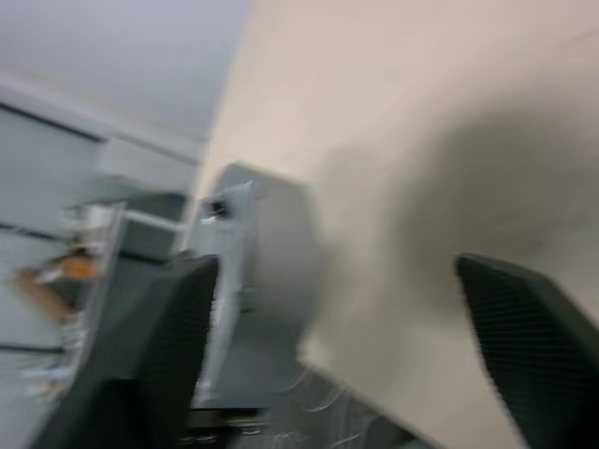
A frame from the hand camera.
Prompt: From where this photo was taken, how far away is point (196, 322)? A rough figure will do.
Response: Approximately 3 inches

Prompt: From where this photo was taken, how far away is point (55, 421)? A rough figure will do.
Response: Approximately 2 inches

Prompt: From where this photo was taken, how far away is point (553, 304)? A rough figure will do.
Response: Approximately 3 inches

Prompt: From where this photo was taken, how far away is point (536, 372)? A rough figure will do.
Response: Approximately 3 inches

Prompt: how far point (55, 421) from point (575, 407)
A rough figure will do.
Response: Approximately 3 inches

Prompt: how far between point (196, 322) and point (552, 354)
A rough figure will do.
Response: Approximately 3 inches

